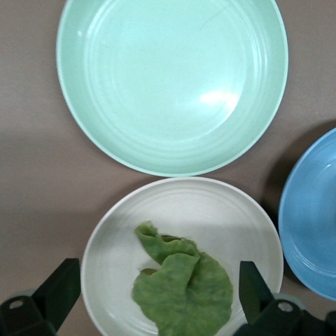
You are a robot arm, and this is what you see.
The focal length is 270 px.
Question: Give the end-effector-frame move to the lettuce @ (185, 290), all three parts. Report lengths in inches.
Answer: 0.7 in to the right, 2.7 in down, 4.1 in forward

